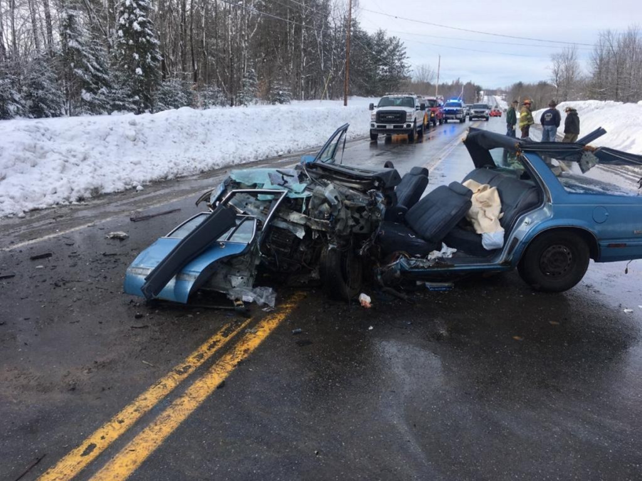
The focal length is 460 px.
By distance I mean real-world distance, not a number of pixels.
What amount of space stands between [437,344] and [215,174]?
960cm

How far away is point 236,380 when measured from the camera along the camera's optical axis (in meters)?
3.20

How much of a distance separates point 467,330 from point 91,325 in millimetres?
3301

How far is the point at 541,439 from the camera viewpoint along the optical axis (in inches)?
106

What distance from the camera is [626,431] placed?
111 inches

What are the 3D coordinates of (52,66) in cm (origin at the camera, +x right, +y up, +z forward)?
(-1146, 745, 1952)

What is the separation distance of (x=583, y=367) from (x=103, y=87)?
24.1 meters

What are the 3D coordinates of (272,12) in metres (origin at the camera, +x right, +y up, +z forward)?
(-5.05, 23.73, 47.44)

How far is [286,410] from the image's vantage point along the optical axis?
2.90 meters

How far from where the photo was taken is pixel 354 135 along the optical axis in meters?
26.7

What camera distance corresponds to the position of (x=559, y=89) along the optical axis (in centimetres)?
7731

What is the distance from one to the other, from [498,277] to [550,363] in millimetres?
1874

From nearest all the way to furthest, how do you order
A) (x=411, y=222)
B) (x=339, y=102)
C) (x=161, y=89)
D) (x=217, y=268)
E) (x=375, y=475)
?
(x=375, y=475) < (x=217, y=268) < (x=411, y=222) < (x=161, y=89) < (x=339, y=102)

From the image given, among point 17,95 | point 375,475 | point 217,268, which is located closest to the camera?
point 375,475

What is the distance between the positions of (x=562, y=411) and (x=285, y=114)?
20.2m

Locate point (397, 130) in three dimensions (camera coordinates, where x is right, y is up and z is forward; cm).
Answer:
(391, 561, 2320)

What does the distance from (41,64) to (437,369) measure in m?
21.3

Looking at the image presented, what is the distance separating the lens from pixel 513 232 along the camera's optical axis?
4.77m

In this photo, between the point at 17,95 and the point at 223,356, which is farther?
the point at 17,95

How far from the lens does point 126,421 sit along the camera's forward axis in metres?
2.74

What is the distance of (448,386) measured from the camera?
321 centimetres

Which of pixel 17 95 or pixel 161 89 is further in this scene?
pixel 161 89
